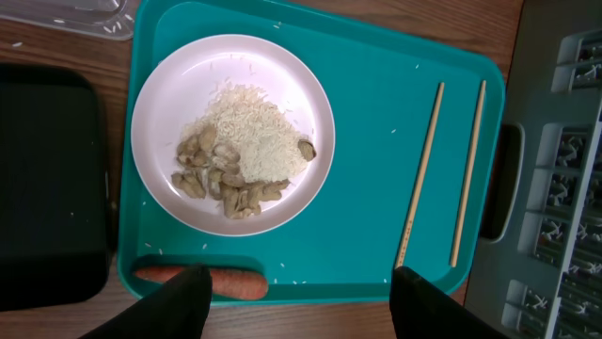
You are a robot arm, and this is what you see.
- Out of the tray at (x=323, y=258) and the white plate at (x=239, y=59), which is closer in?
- The white plate.
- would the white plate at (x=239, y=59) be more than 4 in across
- Yes.
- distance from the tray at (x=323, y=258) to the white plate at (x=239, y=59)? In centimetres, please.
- 22.8 cm.
